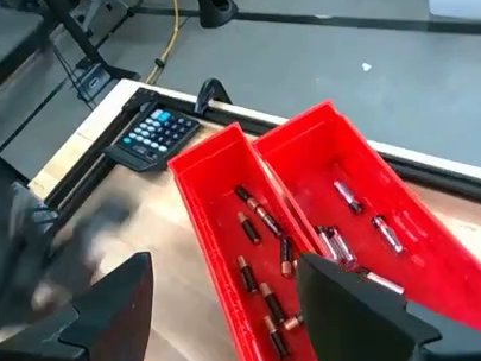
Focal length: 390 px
**Question:** Distance between end-effector fingertips and the black-and-copper battery at (277, 340)?
**Answer:** 34.1 cm

